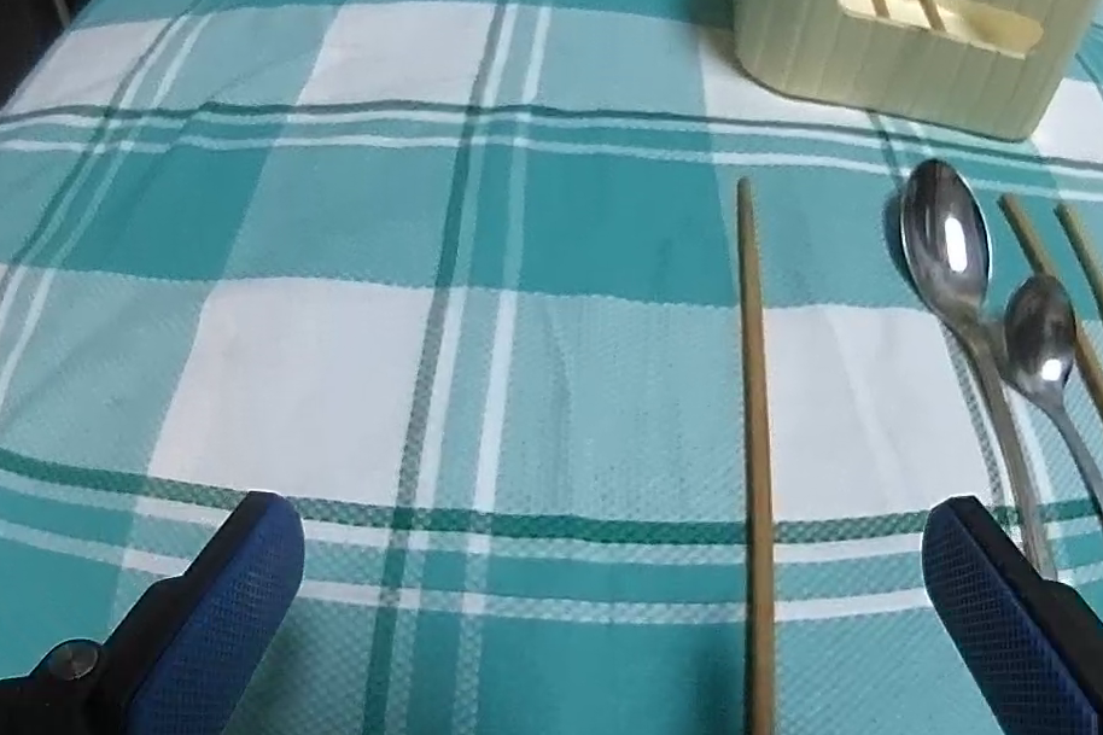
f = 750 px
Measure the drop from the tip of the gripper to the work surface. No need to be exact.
The tips are 6cm up.
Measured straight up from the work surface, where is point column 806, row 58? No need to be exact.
It's 2cm up.
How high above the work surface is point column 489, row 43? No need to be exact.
Its height is 0cm.
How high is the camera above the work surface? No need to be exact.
It's 18cm up.
